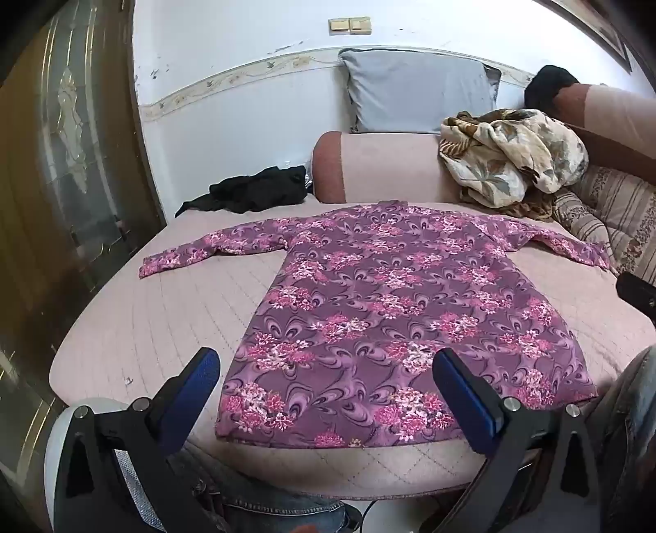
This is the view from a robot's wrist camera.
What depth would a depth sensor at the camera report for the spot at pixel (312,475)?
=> The camera is 17.3 cm from the spot at pixel (312,475).
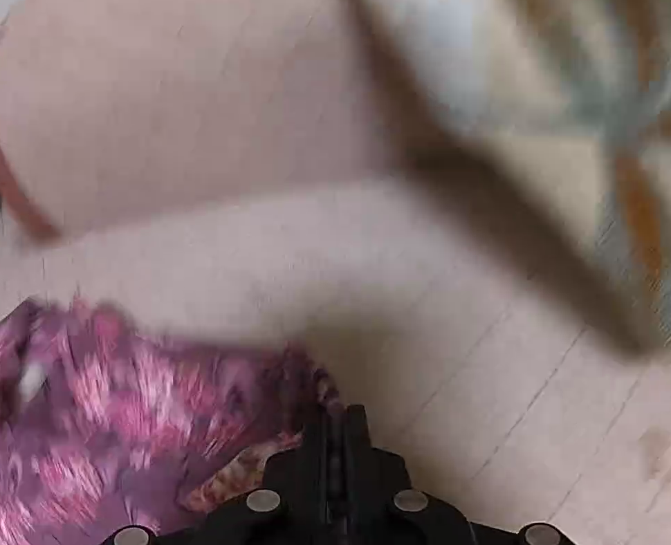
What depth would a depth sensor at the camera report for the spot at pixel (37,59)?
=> The camera is 26.3 cm from the spot at pixel (37,59).
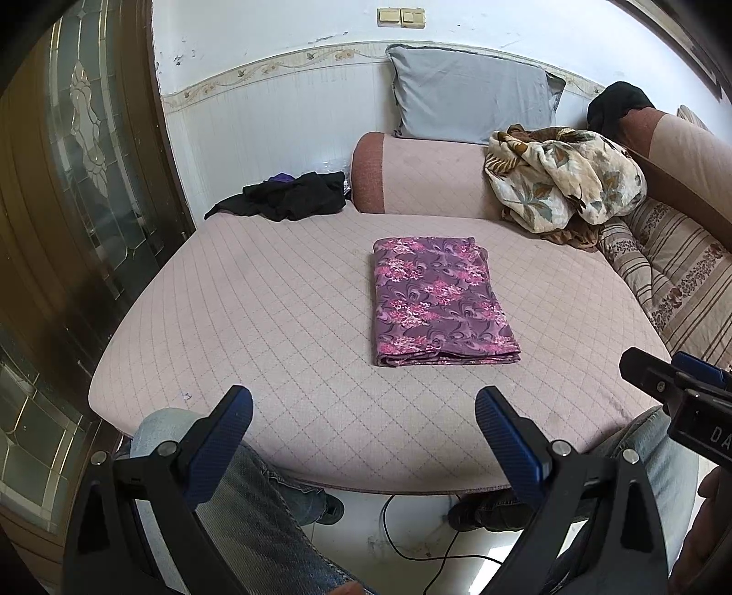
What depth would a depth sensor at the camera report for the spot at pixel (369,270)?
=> The camera is 59.4 cm from the spot at pixel (369,270).
